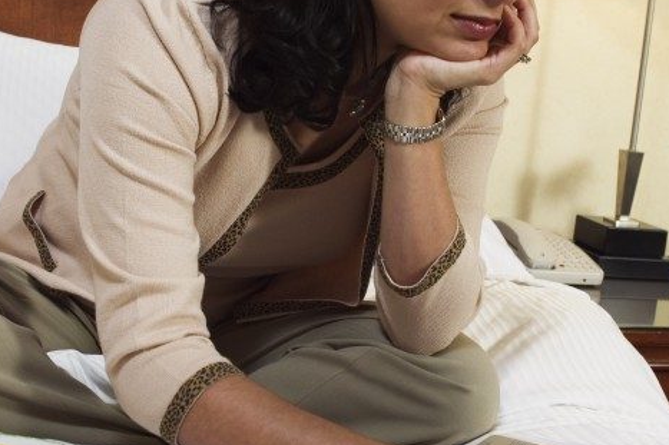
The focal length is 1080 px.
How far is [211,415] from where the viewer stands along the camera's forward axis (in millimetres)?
1000

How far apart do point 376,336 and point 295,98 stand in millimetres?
351

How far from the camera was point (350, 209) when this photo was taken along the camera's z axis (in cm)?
144

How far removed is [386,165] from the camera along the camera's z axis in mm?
1335

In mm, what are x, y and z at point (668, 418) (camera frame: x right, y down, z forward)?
(423, 249, 1391)

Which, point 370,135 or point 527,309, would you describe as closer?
point 370,135

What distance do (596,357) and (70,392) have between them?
2.37 feet

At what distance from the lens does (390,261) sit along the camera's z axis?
135cm

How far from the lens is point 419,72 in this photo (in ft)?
4.24

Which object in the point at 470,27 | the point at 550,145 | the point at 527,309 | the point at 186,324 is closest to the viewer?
the point at 186,324

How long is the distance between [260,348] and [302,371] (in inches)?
7.1

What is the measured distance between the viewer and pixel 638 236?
91.4 inches

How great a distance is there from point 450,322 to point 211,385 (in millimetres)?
444

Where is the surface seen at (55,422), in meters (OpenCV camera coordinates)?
(-0.30, 0.21, 1.13)

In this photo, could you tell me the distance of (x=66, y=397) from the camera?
113cm

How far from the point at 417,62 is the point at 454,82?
0.05m

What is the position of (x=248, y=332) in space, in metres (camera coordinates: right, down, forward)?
(-0.12, 0.15, 1.48)

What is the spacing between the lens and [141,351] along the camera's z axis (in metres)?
1.04

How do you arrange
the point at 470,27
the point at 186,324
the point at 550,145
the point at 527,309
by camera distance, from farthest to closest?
the point at 550,145 → the point at 527,309 → the point at 470,27 → the point at 186,324

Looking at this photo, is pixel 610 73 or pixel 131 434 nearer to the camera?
pixel 131 434

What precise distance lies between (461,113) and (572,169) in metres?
1.29

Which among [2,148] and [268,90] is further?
[2,148]

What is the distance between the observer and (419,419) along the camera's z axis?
48.9 inches
